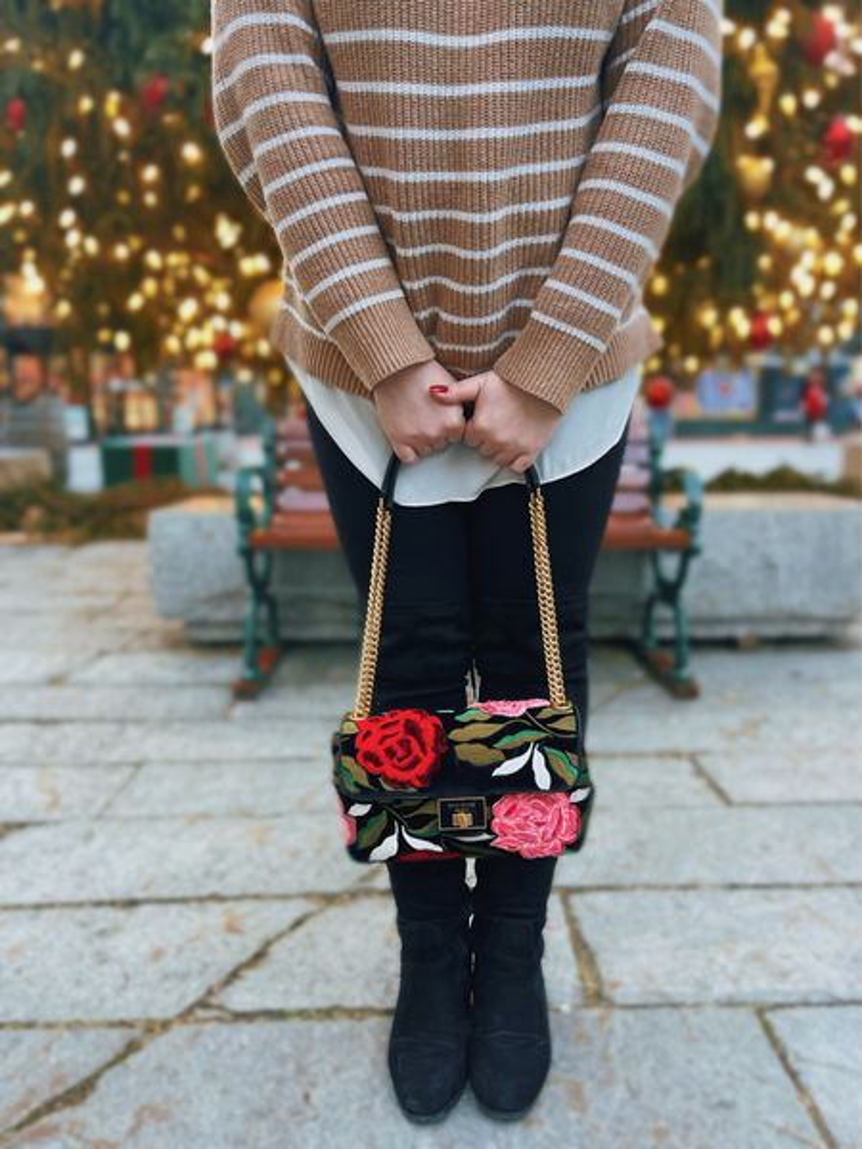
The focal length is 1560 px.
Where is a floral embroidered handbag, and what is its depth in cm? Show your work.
Position in the image: (462, 747)
Edge pixels: (393, 452), (462, 855)
Apparent span = √((462 − 393)² + (855 − 452)²) = 409 px
Real span ≈ 43.7 cm
Distance from the camera = focal length × real span ÷ apparent span = 1560 × 43.7 ÷ 409 = 166.7 cm
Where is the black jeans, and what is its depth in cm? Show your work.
Position in the image: (472, 617)
Edge pixels: (468, 502), (487, 897)
Apparent span = √((487 − 468)² + (897 − 502)²) = 395 px
Real span ≈ 44.5 cm
Distance from the camera = focal length × real span ÷ apparent span = 1560 × 44.5 ÷ 395 = 175.7 cm
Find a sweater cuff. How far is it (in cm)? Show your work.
Position in the image: (382, 341)
Edge pixels: (336, 343), (424, 337)
Apparent span = √((424 − 336)² + (343 − 337)²) = 88 px
Real span ≈ 9.2 cm
Distance from the camera = focal length × real span ÷ apparent span = 1560 × 9.2 ÷ 88 = 163.1 cm
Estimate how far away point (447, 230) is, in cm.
162.6
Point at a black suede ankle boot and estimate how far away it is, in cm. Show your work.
Position in the image: (431, 1015)
Edge pixels: (424, 1121), (433, 864)
Apparent span = √((433 − 424)² + (1121 − 864)²) = 257 px
Real span ≈ 29.7 cm
Distance from the camera = focal length × real span ÷ apparent span = 1560 × 29.7 ÷ 257 = 180.3 cm
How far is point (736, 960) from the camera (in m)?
2.043
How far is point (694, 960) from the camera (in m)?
2.046
